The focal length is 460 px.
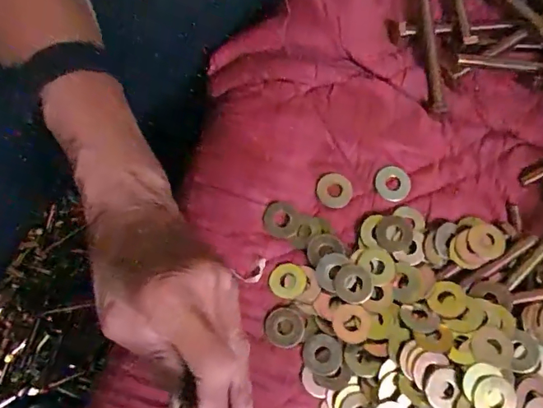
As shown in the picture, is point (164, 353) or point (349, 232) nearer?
point (164, 353)

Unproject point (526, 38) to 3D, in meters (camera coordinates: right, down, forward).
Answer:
(0.196, -0.127, 0.353)

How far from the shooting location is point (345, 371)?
0.288 metres

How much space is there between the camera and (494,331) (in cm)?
28.3

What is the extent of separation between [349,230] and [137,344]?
153mm

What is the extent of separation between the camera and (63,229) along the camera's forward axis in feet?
2.210

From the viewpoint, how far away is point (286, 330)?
0.977 feet

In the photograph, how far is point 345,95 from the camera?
12.93 inches

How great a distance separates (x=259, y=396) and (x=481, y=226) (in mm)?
188

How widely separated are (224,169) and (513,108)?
0.220 metres

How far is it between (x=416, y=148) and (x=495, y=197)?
6.6cm

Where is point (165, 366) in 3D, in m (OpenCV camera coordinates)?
(-0.059, 0.090, 0.255)

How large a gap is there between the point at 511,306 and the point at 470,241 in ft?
0.157

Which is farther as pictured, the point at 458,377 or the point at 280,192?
the point at 280,192

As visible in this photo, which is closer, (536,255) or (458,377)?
(458,377)

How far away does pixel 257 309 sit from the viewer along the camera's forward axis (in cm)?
30.1

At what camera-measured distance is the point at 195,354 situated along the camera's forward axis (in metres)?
0.222

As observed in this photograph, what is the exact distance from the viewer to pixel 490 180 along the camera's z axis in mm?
328

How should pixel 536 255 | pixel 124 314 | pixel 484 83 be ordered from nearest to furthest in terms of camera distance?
pixel 124 314 → pixel 536 255 → pixel 484 83

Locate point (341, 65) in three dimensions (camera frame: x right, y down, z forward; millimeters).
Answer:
(50, -100, 331)

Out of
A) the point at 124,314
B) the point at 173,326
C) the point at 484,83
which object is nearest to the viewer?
the point at 173,326

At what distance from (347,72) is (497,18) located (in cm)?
13.1

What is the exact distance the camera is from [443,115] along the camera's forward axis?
33.2 cm
